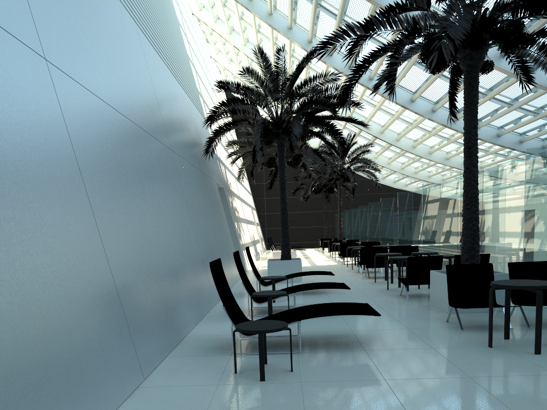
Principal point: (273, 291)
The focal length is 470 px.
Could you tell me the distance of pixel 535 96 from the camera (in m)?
14.5

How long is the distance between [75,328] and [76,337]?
8 centimetres

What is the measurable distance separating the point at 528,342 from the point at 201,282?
5620mm

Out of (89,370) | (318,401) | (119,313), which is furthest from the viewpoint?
(119,313)

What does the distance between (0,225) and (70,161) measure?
158 cm

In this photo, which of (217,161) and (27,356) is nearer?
(27,356)

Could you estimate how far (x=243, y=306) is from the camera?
944cm

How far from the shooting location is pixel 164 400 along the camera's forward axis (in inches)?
167

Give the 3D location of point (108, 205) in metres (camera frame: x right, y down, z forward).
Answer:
(-1.81, -0.95, 5.13)

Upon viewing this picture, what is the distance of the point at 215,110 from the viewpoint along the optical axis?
13.3 meters

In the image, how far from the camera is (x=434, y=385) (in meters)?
4.36

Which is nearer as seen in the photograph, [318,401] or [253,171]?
[318,401]

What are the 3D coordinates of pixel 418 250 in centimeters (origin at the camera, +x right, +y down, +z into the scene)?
(443, -125, 1423)

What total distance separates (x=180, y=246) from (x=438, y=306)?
15.4 ft

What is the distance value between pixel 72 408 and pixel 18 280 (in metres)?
0.98

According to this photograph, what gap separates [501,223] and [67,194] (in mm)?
8392

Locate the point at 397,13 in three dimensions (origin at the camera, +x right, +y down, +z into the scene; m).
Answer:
(2.17, -4.89, 8.17)

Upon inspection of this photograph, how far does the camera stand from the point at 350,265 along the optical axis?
19146mm

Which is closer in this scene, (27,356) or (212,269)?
(27,356)

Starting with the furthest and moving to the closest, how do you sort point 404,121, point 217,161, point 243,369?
point 404,121, point 217,161, point 243,369

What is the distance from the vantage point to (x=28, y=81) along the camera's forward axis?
3981 millimetres

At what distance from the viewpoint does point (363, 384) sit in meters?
4.46

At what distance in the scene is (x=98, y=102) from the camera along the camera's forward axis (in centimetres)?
566
